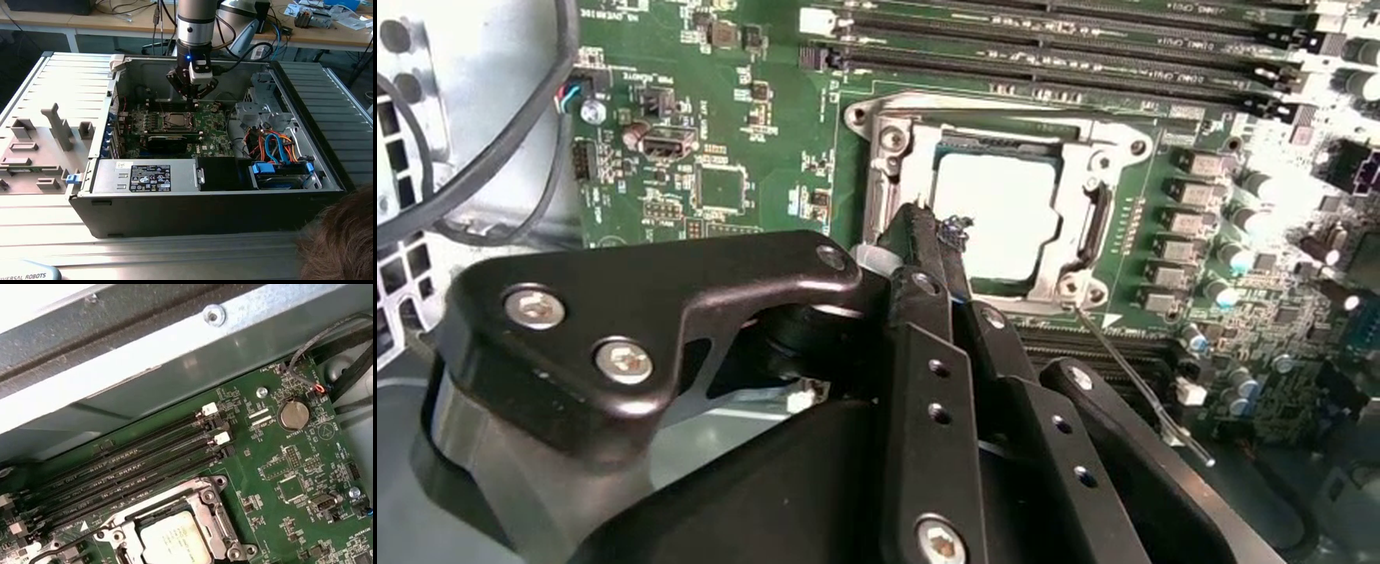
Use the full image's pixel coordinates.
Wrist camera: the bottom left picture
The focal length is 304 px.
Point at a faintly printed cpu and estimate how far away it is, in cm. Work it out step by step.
Location: (171, 544)
Edges: (146, 561), (201, 534)
Size in pixels = √((201 - 146)² + (561 - 534)²) = 61 px
Actual size ≈ 4.3 cm
Depth = focal length · actual size / size in pixels = 304 · 4.3 / 61 = 21.4 cm
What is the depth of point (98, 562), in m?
0.217
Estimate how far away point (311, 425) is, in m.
0.219
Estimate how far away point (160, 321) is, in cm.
6.5
